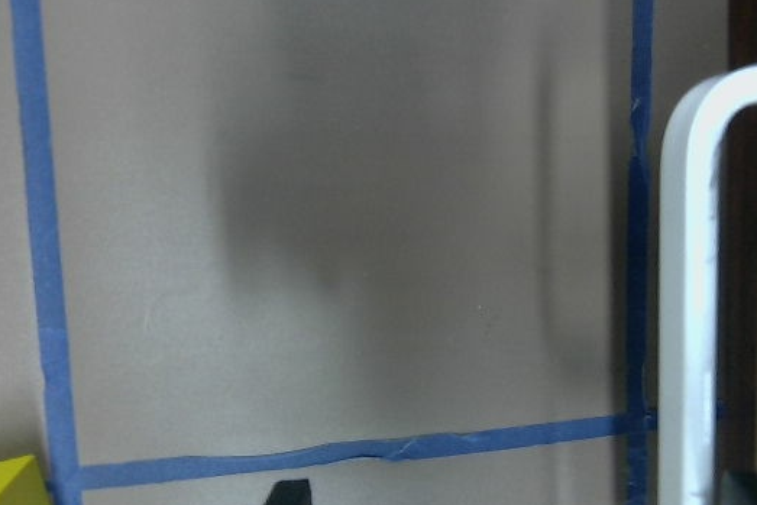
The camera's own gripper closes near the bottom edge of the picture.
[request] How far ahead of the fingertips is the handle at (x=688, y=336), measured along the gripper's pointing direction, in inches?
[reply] 1.4 inches
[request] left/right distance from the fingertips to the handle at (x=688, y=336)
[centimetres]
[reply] Right 5.3 centimetres
